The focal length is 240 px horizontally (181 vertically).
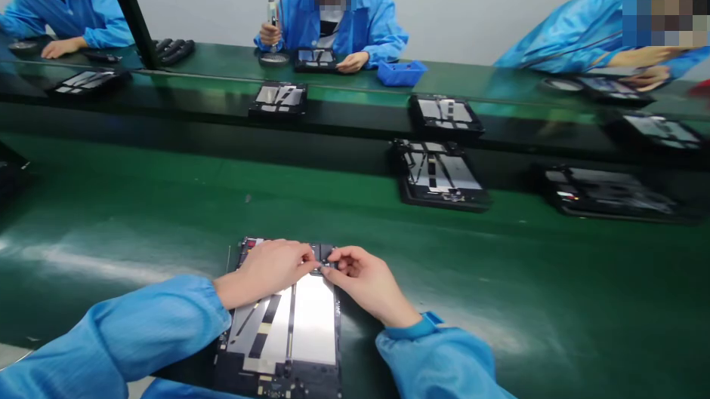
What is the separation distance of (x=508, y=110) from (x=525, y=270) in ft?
4.071

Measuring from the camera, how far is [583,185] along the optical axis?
0.714m

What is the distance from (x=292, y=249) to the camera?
11.84 inches

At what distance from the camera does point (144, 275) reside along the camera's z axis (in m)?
0.281

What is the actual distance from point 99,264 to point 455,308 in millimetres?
557

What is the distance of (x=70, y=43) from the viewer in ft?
1.972

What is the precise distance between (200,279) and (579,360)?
520 mm

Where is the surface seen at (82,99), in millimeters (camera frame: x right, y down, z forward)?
(-759, -394, 469)

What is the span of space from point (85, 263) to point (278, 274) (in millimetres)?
328

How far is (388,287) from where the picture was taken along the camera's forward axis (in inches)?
13.20

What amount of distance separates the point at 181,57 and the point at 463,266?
4.121ft

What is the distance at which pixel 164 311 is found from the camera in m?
0.195

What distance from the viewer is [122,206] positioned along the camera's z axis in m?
0.338

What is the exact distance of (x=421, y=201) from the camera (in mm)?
543

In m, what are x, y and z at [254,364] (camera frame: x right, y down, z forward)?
(-0.115, 0.262, 0.255)

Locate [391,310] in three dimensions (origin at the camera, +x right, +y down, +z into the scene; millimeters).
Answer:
(37, 174, 314)

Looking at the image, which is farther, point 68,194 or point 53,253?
point 68,194

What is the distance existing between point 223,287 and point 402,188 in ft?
1.394

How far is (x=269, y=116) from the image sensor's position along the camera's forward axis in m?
0.655
